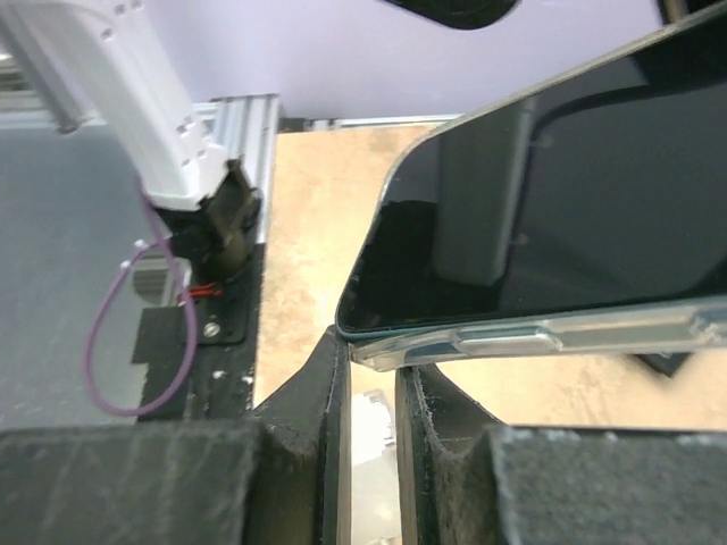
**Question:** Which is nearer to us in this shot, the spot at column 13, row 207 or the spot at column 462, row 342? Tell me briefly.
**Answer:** The spot at column 462, row 342, by the look of it.

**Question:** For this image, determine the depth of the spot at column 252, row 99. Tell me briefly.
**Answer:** The spot at column 252, row 99 sits about 734 mm away.

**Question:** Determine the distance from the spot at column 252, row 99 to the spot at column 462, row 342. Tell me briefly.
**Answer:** Just about 717 mm.

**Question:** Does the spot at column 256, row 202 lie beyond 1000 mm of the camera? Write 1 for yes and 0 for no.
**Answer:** 0

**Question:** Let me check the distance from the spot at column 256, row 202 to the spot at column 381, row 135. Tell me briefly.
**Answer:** Close to 202 mm.

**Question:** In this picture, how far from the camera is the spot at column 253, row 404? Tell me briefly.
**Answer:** Roughly 490 mm.

